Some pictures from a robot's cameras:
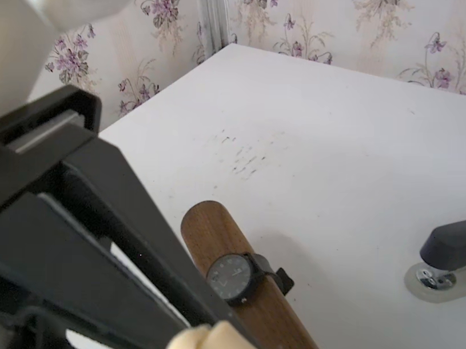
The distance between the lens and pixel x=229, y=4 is 841 millimetres.
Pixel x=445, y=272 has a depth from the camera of 398 millimetres.
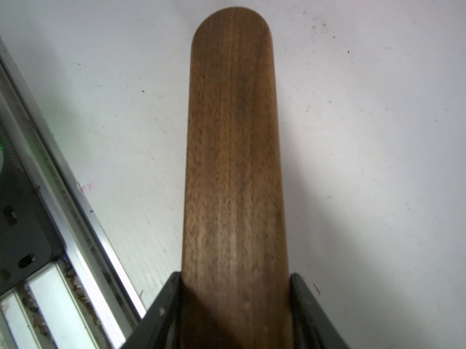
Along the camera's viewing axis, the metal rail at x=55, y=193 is 161 millimetres out.
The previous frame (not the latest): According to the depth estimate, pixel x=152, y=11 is 762 millimetres from the camera.
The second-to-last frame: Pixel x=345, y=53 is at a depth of 729 millimetres.
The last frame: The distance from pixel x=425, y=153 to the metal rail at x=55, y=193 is 350 millimetres.
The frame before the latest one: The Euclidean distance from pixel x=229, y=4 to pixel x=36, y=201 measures 822 millimetres.
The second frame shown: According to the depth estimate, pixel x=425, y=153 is 201 millimetres from the camera.
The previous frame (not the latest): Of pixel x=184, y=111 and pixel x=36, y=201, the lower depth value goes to pixel x=36, y=201.
